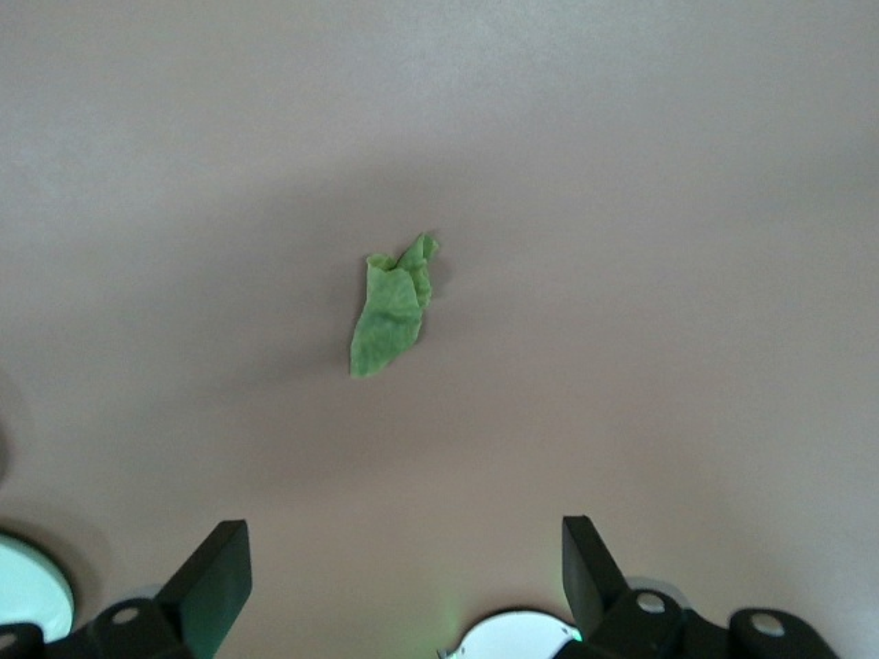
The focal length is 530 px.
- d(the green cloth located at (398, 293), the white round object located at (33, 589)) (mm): 535
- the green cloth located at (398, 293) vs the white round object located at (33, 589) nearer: green cloth
